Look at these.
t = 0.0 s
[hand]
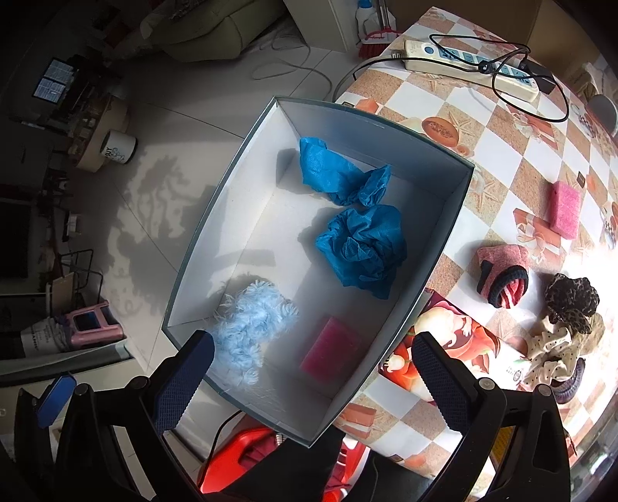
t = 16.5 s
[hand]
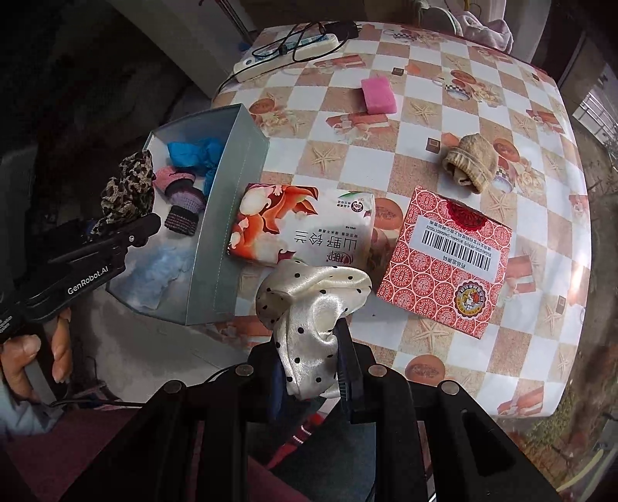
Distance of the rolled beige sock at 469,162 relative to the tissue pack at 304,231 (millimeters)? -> 223 mm.
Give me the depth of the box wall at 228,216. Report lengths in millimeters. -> 277 mm.
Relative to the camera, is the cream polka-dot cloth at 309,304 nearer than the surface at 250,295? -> Yes.
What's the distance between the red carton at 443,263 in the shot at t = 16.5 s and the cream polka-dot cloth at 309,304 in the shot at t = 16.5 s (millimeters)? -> 84 mm.
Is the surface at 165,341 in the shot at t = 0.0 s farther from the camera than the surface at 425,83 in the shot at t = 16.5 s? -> Yes.
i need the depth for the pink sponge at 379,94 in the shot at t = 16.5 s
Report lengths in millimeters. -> 287 mm.
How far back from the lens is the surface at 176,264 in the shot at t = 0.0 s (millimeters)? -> 1088 mm.
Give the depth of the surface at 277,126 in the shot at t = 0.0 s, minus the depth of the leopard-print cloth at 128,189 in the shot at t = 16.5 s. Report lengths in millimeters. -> 97 mm.
